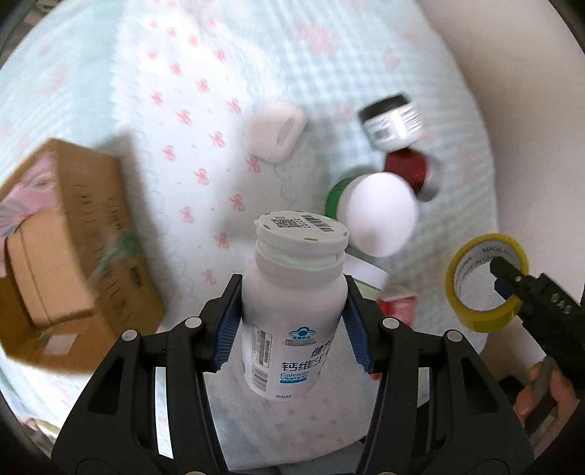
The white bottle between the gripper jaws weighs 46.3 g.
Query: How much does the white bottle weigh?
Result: 46.3 g
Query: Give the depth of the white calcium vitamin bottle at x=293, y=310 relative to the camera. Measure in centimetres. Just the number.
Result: 8.4
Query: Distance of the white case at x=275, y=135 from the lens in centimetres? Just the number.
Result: 16.7
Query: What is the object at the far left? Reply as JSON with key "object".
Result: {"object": "cardboard box"}
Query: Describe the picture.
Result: A black gripper is around a white bottle above a patterned cloth, with several small containers to the right and a cardboard box on the left.
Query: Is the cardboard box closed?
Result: No, the cardboard box is open.
